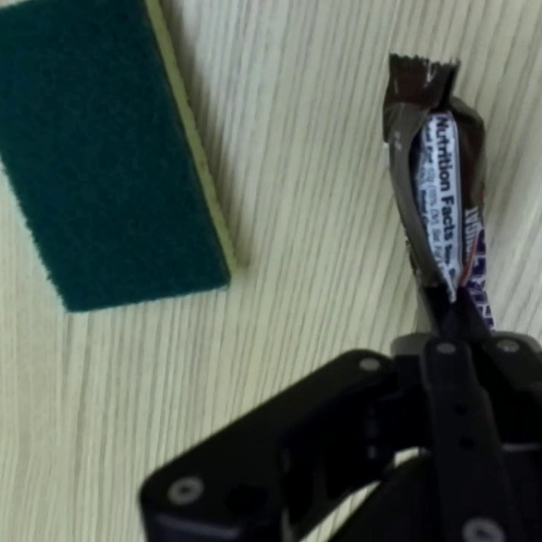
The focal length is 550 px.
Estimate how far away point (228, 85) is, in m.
0.198
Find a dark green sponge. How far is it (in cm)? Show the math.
Pixel: (93, 151)
Edge pixels: (8, 178), (194, 122)
Apparent span = sqrt((194 - 8)^2 + (178 - 122)^2) = 194 px
Physical span: about 7.0 cm
Depth = focal length * physical span / apparent span = 550 * 7.0 / 194 = 19.8 cm
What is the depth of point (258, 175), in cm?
20.8
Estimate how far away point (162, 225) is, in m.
0.199
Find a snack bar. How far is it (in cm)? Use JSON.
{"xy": [439, 189], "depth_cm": 15.0}
